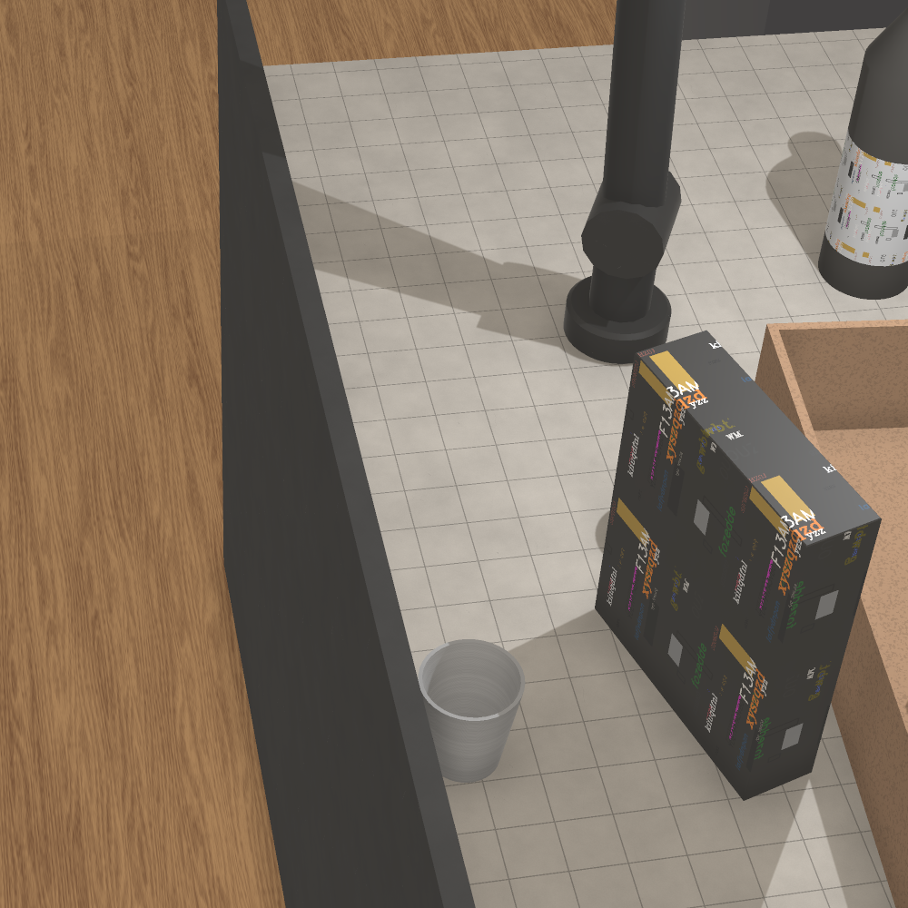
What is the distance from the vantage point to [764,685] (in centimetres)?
155.0

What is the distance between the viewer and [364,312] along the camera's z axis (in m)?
2.008

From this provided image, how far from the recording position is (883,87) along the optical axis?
6.302 feet

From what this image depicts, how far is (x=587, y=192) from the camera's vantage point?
2.162 metres

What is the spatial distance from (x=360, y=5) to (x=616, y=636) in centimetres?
222.3

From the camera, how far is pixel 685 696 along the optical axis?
166.5 centimetres

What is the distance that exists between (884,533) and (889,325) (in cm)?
17.4

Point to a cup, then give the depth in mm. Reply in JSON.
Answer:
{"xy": [470, 693], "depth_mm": 1642}

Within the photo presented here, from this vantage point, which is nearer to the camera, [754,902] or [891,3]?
[754,902]

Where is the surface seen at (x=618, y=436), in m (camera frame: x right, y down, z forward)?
(0.142, -0.015, 1.910)

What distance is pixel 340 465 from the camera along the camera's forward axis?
1693 millimetres

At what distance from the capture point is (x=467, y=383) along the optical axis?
6.388ft

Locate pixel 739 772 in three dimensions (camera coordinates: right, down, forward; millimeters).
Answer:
(209, 233, 1622)

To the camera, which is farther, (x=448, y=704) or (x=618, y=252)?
(x=618, y=252)

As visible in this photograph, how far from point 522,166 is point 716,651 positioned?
2.412ft

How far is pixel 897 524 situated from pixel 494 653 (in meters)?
0.422

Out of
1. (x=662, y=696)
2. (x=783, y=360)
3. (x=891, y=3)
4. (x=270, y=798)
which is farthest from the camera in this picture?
(x=891, y=3)

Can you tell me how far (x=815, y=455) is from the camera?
1510 millimetres
